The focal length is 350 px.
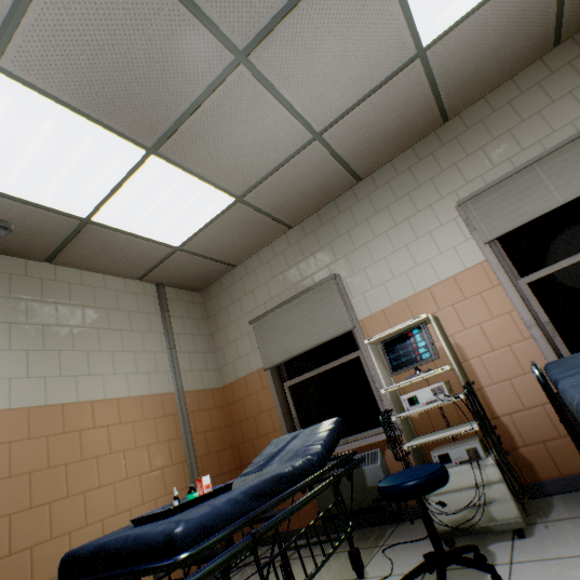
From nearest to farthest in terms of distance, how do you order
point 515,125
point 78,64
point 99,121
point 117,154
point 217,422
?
point 78,64 < point 99,121 < point 117,154 < point 515,125 < point 217,422

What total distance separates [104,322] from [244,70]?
2.86m

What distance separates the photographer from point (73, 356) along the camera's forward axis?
3355 mm

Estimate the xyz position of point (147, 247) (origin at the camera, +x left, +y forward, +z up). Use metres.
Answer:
(1.56, 3.84, 0.46)

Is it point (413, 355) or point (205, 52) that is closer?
point (205, 52)

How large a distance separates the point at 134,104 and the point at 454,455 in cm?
327

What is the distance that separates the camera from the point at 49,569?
253 centimetres

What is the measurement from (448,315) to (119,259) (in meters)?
3.49

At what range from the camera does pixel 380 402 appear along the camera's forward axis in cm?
351

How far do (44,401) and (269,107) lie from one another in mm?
3079

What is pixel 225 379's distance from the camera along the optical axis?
15.2 ft

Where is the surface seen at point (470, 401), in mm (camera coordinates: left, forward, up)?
(-1196, 2256, -737)

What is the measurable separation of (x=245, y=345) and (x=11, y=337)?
7.80 feet

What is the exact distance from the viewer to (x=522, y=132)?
307cm

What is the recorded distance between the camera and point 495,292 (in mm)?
2991

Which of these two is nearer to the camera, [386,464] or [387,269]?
[386,464]

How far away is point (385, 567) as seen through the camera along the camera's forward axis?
234 cm

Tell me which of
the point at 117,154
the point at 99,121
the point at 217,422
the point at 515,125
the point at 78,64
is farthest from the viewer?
the point at 217,422

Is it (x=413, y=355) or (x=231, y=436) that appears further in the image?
(x=231, y=436)

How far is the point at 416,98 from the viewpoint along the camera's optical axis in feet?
10.0

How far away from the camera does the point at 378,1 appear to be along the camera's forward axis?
88.2 inches

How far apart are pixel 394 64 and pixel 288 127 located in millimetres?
946

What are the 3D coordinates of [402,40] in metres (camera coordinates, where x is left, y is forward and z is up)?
(-0.83, 2.53, 1.83)
